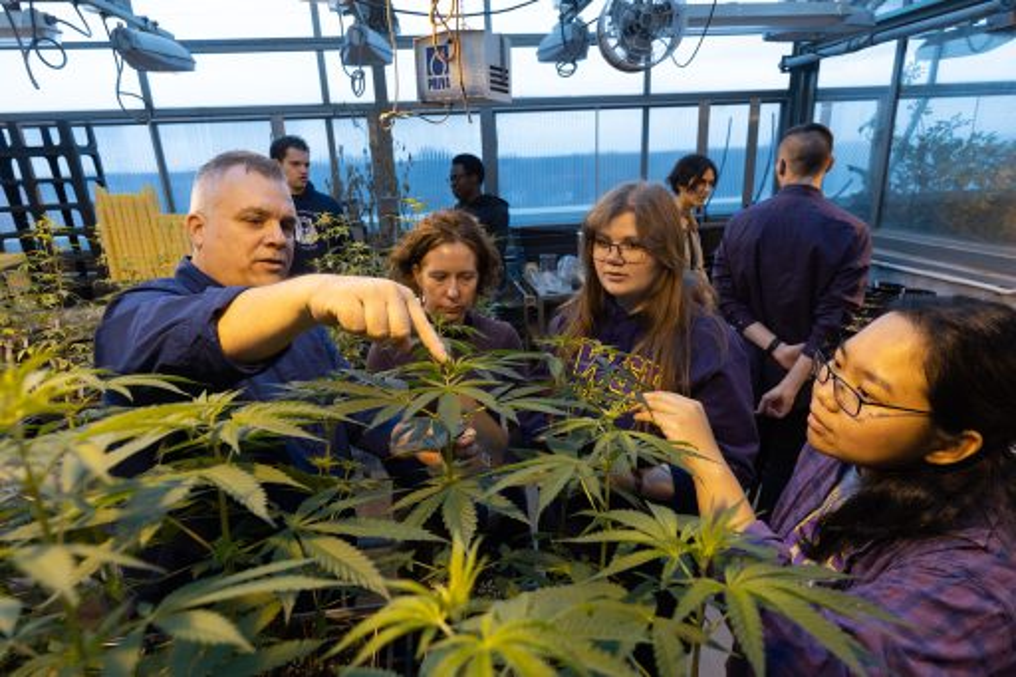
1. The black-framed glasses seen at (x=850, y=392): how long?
157 mm
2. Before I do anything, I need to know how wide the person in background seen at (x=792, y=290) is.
418 mm
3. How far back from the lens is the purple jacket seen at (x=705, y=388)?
1146 mm
